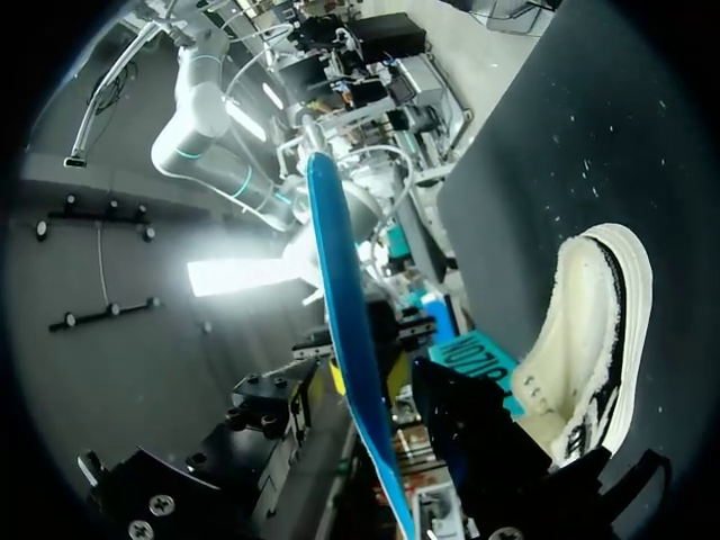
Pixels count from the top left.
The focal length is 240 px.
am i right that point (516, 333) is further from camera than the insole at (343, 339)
Yes.
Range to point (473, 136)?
It's about 142.7 cm away.
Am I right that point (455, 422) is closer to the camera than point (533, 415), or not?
Yes.
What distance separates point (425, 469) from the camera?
210.3 cm, roughly.
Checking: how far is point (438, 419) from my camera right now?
The camera is 7.4 cm from point (438, 419).
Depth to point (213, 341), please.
About 210.2 cm.
